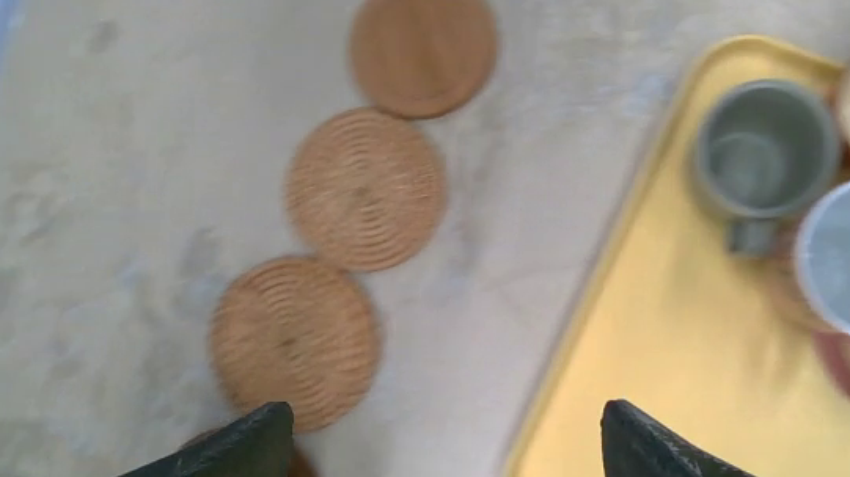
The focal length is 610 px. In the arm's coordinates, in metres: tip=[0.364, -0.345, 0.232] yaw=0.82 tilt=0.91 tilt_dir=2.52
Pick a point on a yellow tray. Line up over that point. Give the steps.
Yellow tray: pixel (676, 331)
Going straight down, the gripper lands at: (518, 382)
Offset right in the picture ≈ 0.089 m
Offset up in the picture ≈ 0.029 m
Picture right, in the arm's axes = (cos(yaw), sin(yaw)) = (cos(0.82), sin(0.82)) = (0.682, 0.731)
Picture up, in the arm's axes = (-sin(yaw), cos(yaw)) = (-0.731, 0.682)
Move = offset right × picture right + offset up × picture up = 0.089 × (0.682, 0.731) + 0.029 × (-0.731, 0.682) = (0.039, 0.085) m
Target = tip + move = (0.364, -0.345) + (0.039, 0.085) = (0.403, -0.260) m
Distance to move = √(0.039² + 0.085²) = 0.094 m
Lined up already (within 0.02 m)? 0.094 ≥ 0.02, so no
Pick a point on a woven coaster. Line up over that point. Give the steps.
Woven coaster: pixel (365, 182)
Going straight down, the gripper lands at: (518, 382)
Offset right in the picture ≈ -0.091 m
Offset up in the picture ≈ 0.118 m
Picture right, in the arm's axes = (cos(yaw), sin(yaw)) = (cos(0.82), sin(0.82)) = (0.682, 0.731)
Picture up, in the arm's axes = (-sin(yaw), cos(yaw)) = (-0.731, 0.682)
Move = offset right × picture right + offset up × picture up = -0.091 × (0.682, 0.731) + 0.118 × (-0.731, 0.682) = (-0.148, 0.014) m
Target = tip + move = (0.364, -0.345) + (-0.148, 0.014) = (0.216, -0.331) m
Distance to move = √((-0.148)² + 0.014²) = 0.149 m
Lined up already (within 0.02 m)? 0.149 ≥ 0.02, so no
